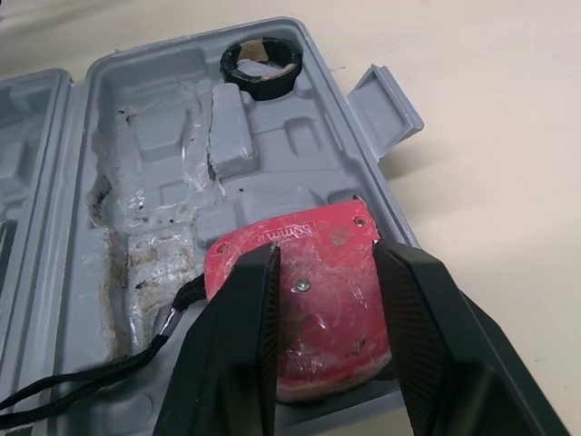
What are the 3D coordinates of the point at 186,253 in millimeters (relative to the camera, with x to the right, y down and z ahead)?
(-40, 14, 136)

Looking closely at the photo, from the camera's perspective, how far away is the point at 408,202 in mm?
150

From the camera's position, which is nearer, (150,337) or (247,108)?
(150,337)

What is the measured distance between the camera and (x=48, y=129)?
165 millimetres

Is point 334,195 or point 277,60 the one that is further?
point 277,60

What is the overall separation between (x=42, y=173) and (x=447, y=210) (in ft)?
0.561

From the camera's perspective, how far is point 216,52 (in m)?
0.199

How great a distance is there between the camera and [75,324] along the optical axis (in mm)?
118

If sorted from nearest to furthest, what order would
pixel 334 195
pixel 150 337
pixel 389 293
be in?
pixel 389 293, pixel 150 337, pixel 334 195

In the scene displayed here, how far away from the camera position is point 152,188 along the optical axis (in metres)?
0.158

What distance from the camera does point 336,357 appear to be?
0.091m

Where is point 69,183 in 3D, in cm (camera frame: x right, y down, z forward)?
(-9.4, -1.4, 15.0)

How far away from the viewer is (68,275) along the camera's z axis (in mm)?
128

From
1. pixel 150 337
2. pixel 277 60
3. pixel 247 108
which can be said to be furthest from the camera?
pixel 277 60

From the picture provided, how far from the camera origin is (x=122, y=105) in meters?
0.196

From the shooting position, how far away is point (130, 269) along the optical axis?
134mm

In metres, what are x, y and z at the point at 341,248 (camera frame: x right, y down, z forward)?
(0.015, 0.009, 0.110)

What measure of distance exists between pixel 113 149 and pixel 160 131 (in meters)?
0.025

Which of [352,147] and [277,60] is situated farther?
[277,60]

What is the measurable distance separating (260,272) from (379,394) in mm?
49

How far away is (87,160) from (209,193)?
0.060 metres

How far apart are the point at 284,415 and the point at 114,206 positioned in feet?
0.362

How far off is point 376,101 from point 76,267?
13.0cm
